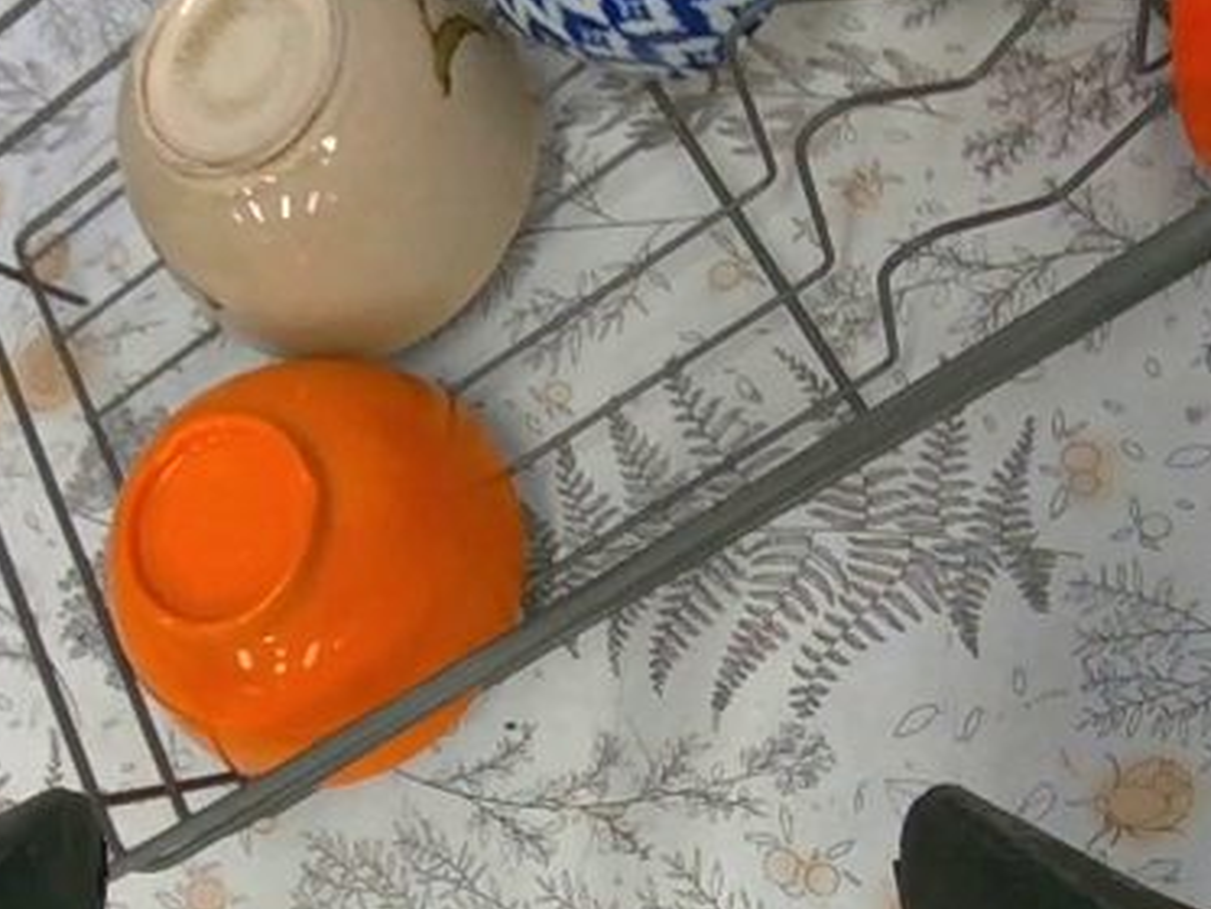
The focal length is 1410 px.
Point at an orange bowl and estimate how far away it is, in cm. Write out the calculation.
Pixel: (316, 521)
Edges: (124, 649), (490, 432)
Apparent size = sqrt((490 - 124)^2 + (649 - 432)^2) = 425 px
Actual size ≈ 10.8 cm
Distance from the camera = focal length * actual size / apparent size = 1410 * 10.8 / 425 = 35.8 cm
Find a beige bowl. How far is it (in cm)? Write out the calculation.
Pixel: (326, 95)
Edges: (185, 282), (460, 6)
Apparent size = sqrt((460 - 185)^2 + (282 - 6)^2) = 390 px
Actual size ≈ 9.9 cm
Distance from the camera = focal length * actual size / apparent size = 1410 * 9.9 / 390 = 35.8 cm
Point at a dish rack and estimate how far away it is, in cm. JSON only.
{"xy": [719, 404], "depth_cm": 38.0}
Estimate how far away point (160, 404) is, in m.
0.447
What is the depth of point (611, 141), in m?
0.402
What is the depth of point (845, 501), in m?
0.365
